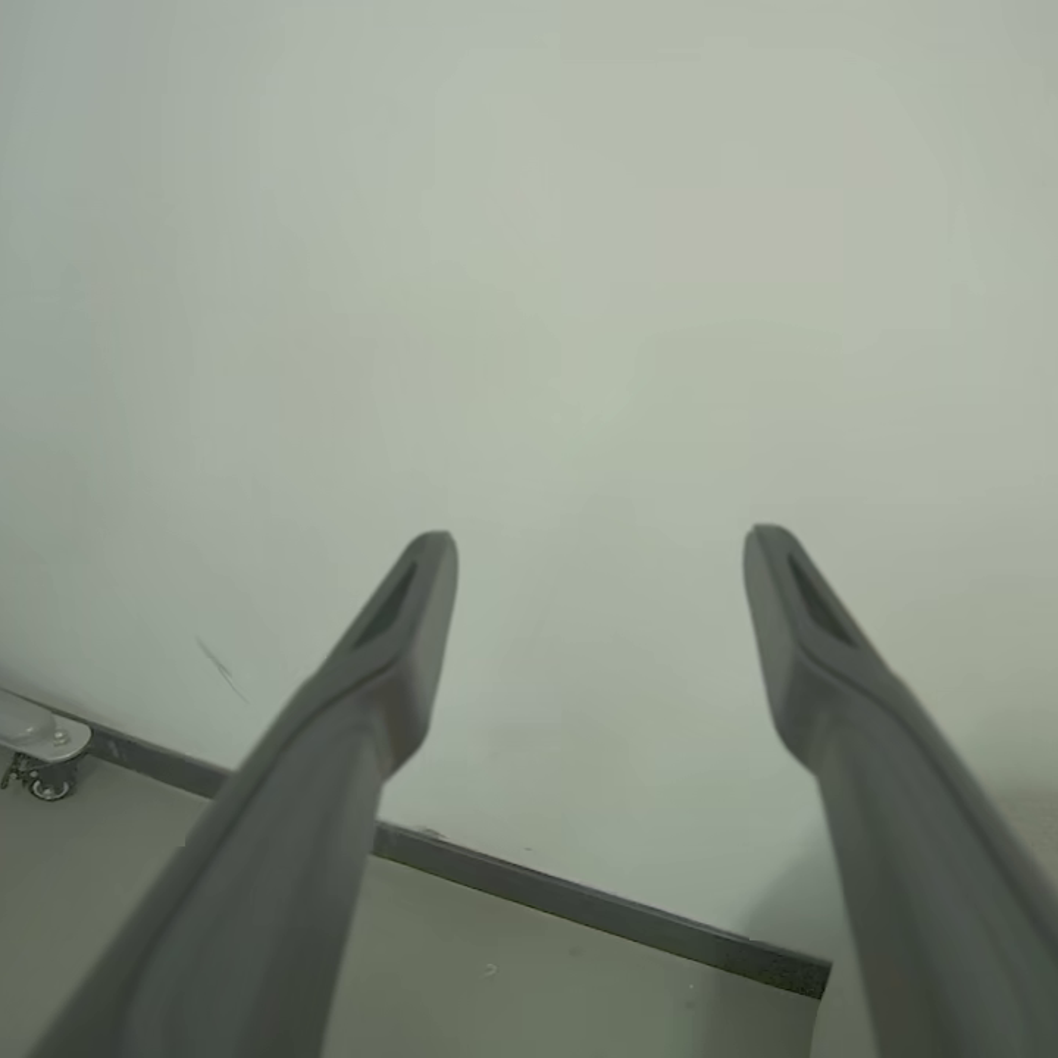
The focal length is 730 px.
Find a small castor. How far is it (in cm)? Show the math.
Location: (49, 781)
Endpoints: (4, 774), (76, 781)
Size in pixels = sqrt((76 - 4)^2 + (781 - 774)^2) = 72 px
Actual size ≈ 6.9 cm
Distance from the camera = focal length * actual size / size in pixels = 730 * 6.9 / 72 = 70.0 cm
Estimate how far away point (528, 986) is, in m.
0.587
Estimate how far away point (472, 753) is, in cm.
57.4
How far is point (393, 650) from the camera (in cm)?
8.5
